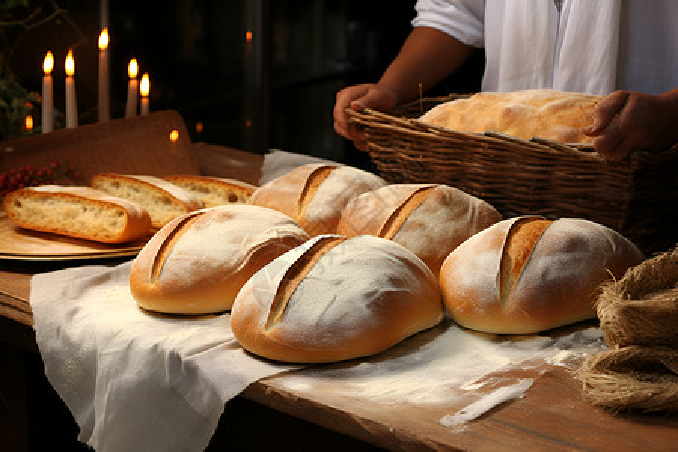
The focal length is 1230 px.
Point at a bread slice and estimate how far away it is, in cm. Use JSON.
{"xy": [149, 195], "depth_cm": 173.4}
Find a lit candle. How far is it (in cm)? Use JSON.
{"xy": [104, 77], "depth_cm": 192.1}
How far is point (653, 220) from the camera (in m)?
1.487
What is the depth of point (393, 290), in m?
1.298
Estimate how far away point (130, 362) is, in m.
1.304
